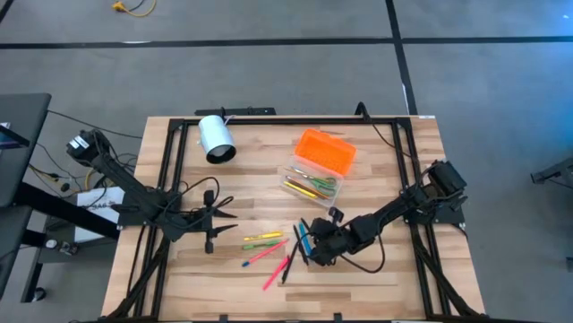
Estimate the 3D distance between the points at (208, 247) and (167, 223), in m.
0.142
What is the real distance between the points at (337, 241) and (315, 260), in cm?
13.9
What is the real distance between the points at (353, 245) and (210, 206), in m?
0.433
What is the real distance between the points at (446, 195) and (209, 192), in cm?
63.5
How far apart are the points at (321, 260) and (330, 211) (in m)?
0.157
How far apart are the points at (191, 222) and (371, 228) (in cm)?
50.1
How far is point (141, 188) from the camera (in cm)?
77.8
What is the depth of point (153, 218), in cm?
79.1
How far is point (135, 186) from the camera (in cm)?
77.0
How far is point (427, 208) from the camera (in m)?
0.881
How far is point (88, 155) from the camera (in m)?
0.758
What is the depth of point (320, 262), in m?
0.881
